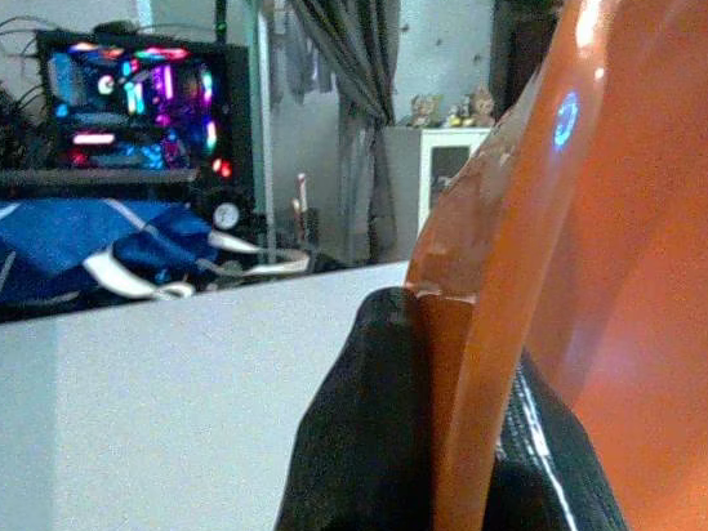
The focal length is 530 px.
**Question:** Estimate how far from the lens pixel (x=87, y=526) is.
A: 16.4 cm B: 33.3 cm
**Answer:** B

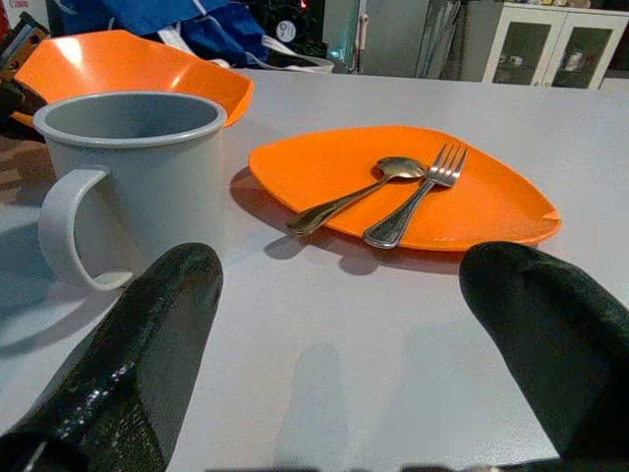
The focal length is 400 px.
**Question:** Estimate how far from the lens pixel (x=509, y=226) is.
A: 26.7 cm B: 42.3 cm
**Answer:** A

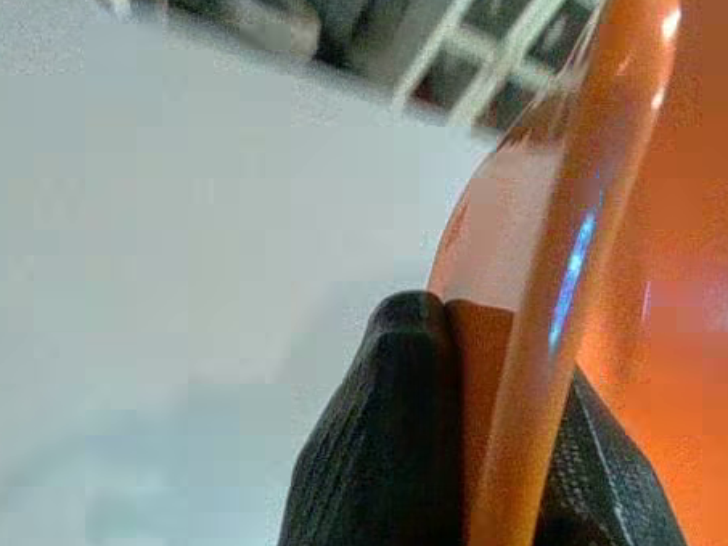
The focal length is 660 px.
**Question:** Estimate how far from the lens pixel (x=97, y=545) is.
A: 22.5 cm B: 98.6 cm C: 47.1 cm
**Answer:** A

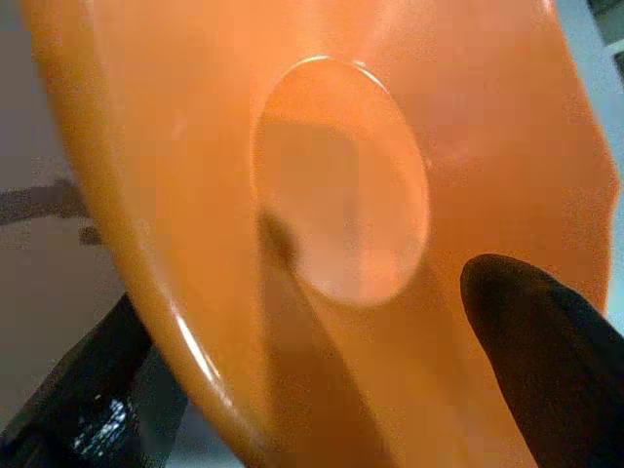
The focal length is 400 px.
**Question:** Estimate how far from the lens pixel (x=278, y=262) is.
A: 14.6 cm B: 9.7 cm
**Answer:** B

